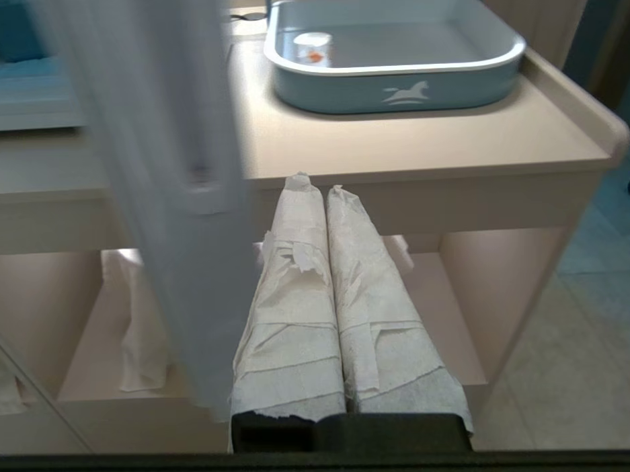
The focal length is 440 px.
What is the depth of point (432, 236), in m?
1.03
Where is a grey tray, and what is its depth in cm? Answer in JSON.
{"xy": [391, 68], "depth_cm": 53.2}
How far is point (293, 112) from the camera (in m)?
0.58
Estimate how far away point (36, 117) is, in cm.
54.9
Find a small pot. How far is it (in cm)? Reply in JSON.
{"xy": [313, 48], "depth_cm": 58.7}
